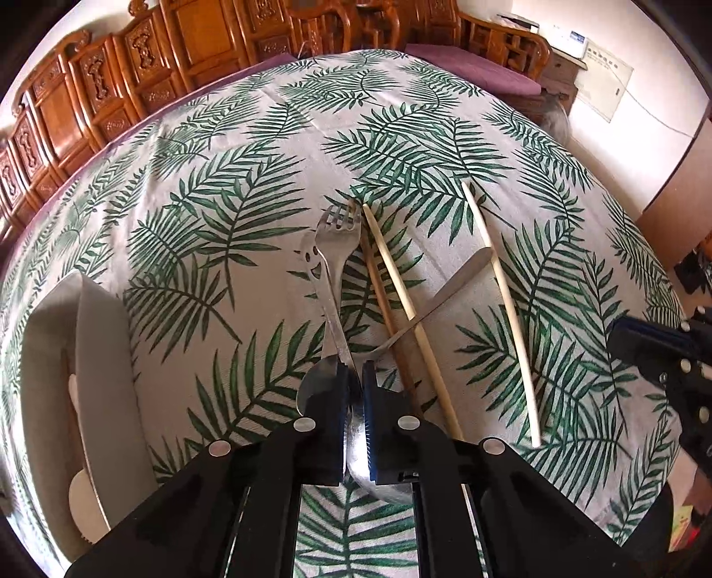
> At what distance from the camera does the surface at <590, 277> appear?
6.3in
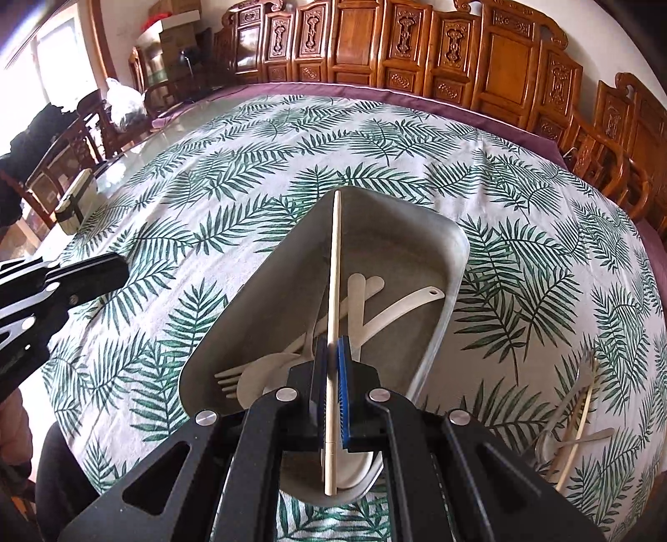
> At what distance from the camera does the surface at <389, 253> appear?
9.0in
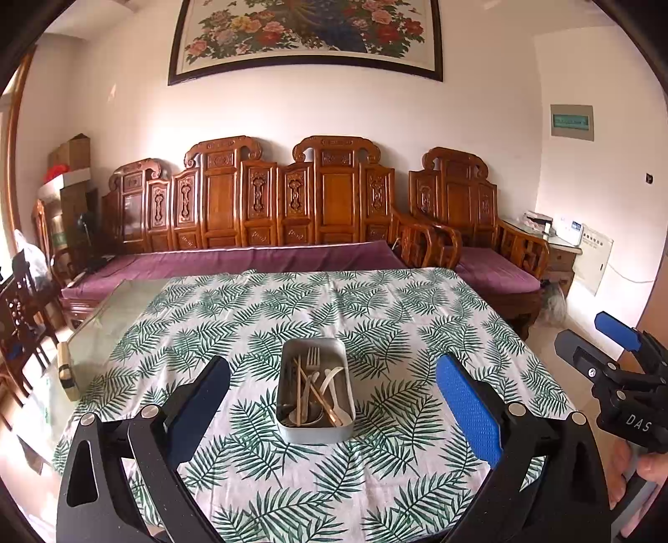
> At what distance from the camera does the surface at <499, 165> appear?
57.9in
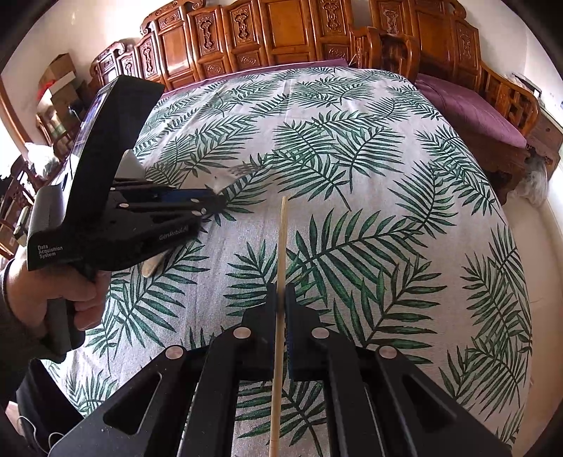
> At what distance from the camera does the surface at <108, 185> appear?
3.3in
